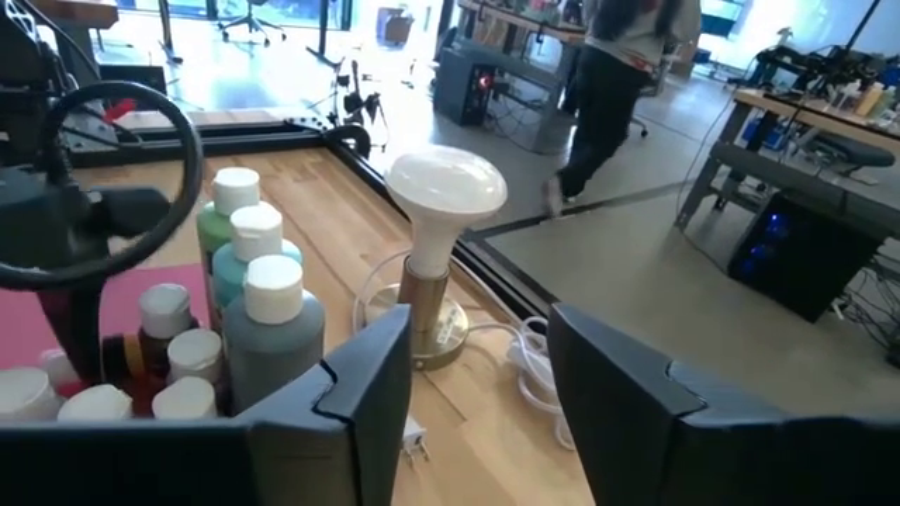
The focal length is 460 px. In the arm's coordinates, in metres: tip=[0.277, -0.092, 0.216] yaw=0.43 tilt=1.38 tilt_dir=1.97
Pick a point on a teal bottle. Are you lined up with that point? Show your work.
Teal bottle: at (258, 241)
Where the gripper would land if it went straight down: below the picture
Gap right in the picture ≈ -0.104 m
Gap up in the picture ≈ 0.128 m
Picture right, in the arm's axes = (cos(yaw), sin(yaw)) = (cos(0.43), sin(0.43)) = (0.909, 0.417)
Picture up, in the arm's axes = (-sin(yaw), cos(yaw)) = (-0.417, 0.909)
Move = gap right × picture right + gap up × picture up = -0.104 × (0.909, 0.417) + 0.128 × (-0.417, 0.909) = (-0.148, 0.073) m
Goal = tip + move = (0.277, -0.092) + (-0.148, 0.073) = (0.129, -0.019) m
Length of the move = √((-0.148)² + 0.073²) = 0.165 m
Lined up (within 0.02 m)? 0.165 ≥ 0.02, so no
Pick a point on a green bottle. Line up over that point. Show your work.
Green bottle: at (235, 182)
Where the gripper would land if it went straight down: below the picture
Gap right in the picture ≈ -0.134 m
Gap up in the picture ≈ 0.175 m
Picture right, in the arm's axes = (cos(yaw), sin(yaw)) = (cos(0.43), sin(0.43)) = (0.909, 0.417)
Picture up, in the arm's axes = (-sin(yaw), cos(yaw)) = (-0.417, 0.909)
Move = gap right × picture right + gap up × picture up = -0.134 × (0.909, 0.417) + 0.175 × (-0.417, 0.909) = (-0.195, 0.103) m
Goal = tip + move = (0.277, -0.092) + (-0.195, 0.103) = (0.082, 0.011) m
Length of the move = √((-0.195)² + 0.103²) = 0.221 m
Already lined up (within 0.02 m)? 0.221 ≥ 0.02, so no
